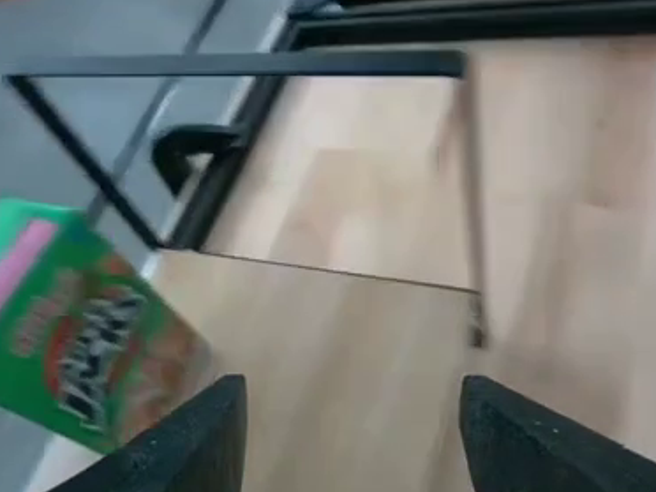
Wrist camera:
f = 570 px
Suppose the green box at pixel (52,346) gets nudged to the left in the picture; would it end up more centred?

no

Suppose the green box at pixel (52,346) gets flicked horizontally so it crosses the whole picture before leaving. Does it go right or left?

right

